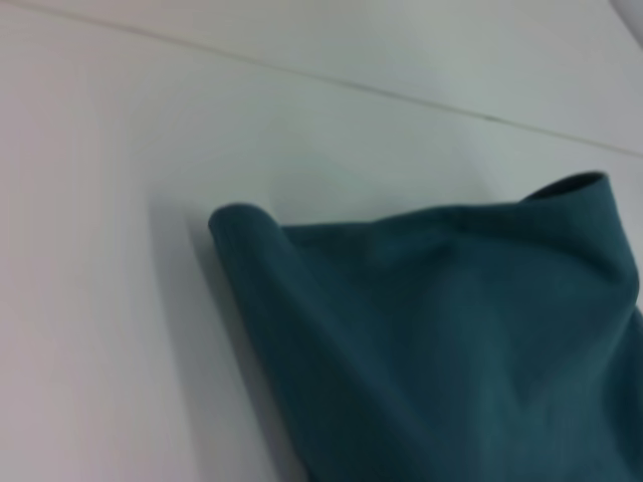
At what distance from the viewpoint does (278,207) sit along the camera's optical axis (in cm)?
30.0

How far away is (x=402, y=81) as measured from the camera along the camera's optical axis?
1.431 ft

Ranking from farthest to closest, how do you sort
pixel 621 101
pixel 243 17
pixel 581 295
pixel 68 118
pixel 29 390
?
pixel 621 101, pixel 243 17, pixel 581 295, pixel 68 118, pixel 29 390

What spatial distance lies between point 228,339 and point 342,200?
0.116 metres

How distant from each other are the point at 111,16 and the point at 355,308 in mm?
192

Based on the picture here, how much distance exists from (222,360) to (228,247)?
4.5 cm

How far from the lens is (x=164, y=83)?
30.4 centimetres

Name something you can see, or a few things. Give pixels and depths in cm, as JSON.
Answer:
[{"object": "blue shirt", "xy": [451, 332], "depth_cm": 25.9}]

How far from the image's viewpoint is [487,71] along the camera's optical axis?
526 millimetres

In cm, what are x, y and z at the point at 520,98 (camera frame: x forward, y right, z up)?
(53.3, 17.7, 12.7)

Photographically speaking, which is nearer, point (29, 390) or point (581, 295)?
point (29, 390)

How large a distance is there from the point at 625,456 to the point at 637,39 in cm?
74.7

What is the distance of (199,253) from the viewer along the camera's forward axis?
0.259 meters

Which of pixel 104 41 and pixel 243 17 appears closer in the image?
pixel 104 41

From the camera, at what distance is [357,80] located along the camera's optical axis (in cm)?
40.5

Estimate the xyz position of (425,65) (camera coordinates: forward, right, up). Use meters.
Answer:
(0.469, 0.084, 0.137)

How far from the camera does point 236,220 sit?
0.807ft

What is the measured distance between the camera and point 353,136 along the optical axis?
36.7 centimetres
